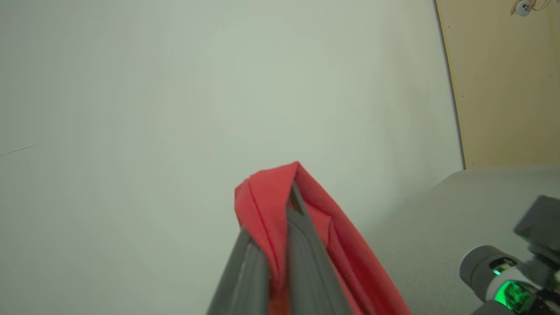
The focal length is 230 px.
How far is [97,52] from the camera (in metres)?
0.586

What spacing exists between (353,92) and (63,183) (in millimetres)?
959

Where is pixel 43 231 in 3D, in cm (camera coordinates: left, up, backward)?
(56.4, -17.5, -50.3)

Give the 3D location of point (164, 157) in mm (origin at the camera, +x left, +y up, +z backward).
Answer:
(334, 0, -654)

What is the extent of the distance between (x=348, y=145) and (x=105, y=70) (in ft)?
2.860

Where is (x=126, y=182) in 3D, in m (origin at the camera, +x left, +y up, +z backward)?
(0.416, -0.068, -0.601)

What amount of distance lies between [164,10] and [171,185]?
517 mm

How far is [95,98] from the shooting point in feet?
1.914

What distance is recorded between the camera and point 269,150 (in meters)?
0.821

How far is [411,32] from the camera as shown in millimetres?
1053

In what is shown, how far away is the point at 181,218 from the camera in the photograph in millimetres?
662

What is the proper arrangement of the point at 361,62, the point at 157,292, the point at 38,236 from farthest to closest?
the point at 361,62 → the point at 157,292 → the point at 38,236

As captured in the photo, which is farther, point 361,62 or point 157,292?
point 361,62

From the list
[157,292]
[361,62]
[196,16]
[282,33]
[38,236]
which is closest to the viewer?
[38,236]

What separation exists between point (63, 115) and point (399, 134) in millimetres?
1162

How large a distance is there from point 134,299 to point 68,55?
66.3cm

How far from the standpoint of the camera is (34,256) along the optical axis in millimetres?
488

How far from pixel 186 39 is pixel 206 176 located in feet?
1.399

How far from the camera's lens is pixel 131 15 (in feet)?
2.050

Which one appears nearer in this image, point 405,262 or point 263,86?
point 405,262

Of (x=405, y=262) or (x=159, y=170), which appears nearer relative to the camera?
(x=405, y=262)

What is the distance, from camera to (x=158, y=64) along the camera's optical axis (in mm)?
656

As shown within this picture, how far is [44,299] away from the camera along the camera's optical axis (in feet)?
1.590
